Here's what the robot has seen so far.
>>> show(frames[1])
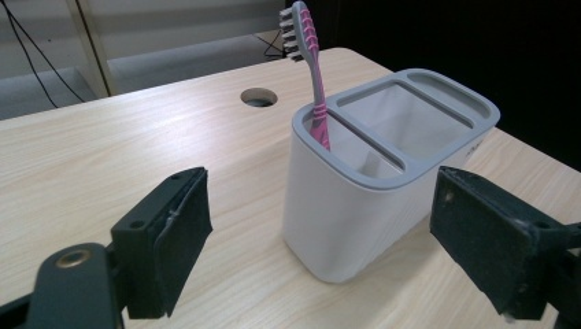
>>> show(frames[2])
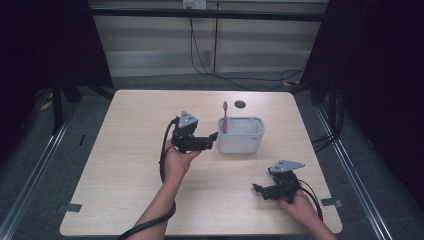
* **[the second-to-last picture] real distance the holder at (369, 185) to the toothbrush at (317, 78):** 3in
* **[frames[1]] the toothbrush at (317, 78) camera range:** 7in
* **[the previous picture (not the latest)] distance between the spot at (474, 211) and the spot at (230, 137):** 11in
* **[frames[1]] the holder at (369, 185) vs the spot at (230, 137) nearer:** the holder at (369, 185)
